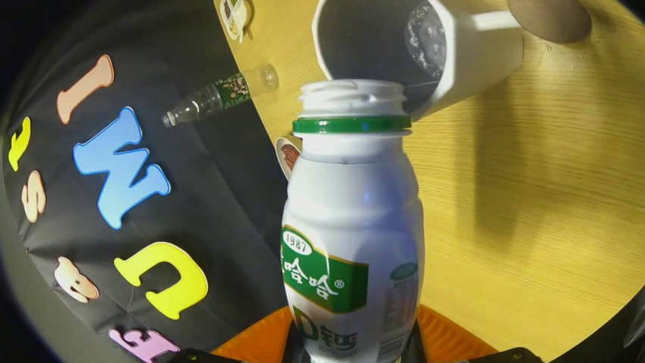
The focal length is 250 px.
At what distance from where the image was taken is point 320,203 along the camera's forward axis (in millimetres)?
73

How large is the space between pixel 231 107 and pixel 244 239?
0.47 m

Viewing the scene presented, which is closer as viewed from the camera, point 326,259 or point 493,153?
point 326,259

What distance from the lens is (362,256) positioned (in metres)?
0.07

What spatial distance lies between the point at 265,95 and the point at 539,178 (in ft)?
1.79

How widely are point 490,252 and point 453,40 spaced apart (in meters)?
0.21

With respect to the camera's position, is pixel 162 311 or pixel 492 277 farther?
pixel 162 311

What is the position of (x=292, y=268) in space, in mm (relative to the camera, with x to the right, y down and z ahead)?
(-12, 35, 84)

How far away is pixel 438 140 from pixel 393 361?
0.600 ft

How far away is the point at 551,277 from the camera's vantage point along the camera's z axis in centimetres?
12.1

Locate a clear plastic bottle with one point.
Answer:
[220,95]

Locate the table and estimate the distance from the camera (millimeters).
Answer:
(549,212), 112 millimeters

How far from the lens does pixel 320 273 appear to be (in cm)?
7.4

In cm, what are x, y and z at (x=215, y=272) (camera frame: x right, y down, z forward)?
(-36.3, 32.6, 71.2)

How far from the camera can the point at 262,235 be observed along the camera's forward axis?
0.76m

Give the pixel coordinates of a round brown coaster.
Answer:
(549, 11)

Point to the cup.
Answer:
[417, 38]

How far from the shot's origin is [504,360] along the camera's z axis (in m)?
0.05

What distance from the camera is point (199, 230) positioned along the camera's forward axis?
69.7 centimetres

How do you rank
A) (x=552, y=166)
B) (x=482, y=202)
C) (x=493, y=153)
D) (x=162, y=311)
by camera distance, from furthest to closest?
(x=162, y=311) → (x=482, y=202) → (x=493, y=153) → (x=552, y=166)

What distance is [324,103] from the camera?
0.07 meters
